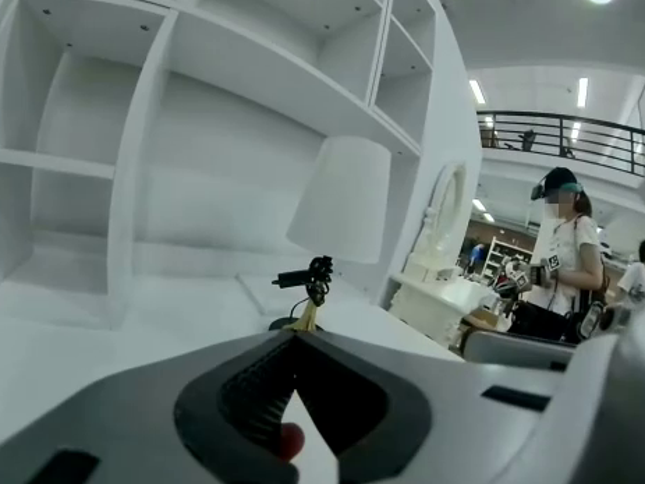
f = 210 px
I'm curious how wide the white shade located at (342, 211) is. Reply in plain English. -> Around 12.0 cm across.
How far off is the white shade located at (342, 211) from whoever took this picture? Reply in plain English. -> Roughly 27.5 cm from the viewpoint.
